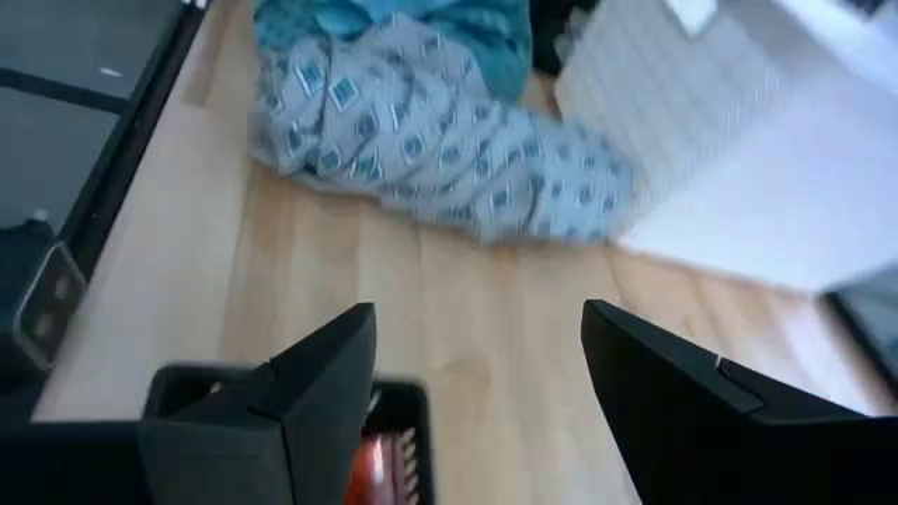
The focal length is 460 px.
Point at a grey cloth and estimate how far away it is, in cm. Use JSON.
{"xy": [379, 121], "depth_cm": 28.1}
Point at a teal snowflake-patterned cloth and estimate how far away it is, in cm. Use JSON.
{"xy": [484, 23], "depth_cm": 42.0}
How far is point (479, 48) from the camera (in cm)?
43.4
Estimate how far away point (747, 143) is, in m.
0.33
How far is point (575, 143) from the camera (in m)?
0.35
